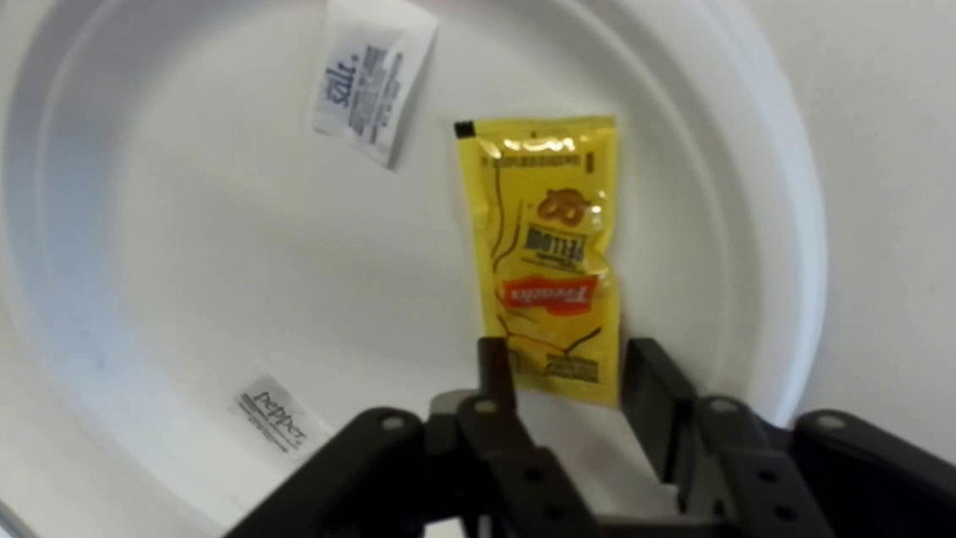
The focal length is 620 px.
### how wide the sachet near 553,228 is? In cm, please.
Maybe 3.4 centimeters.

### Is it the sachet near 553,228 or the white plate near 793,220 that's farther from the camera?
The sachet is deeper.

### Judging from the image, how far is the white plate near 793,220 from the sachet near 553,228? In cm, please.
approx 5.1 centimeters

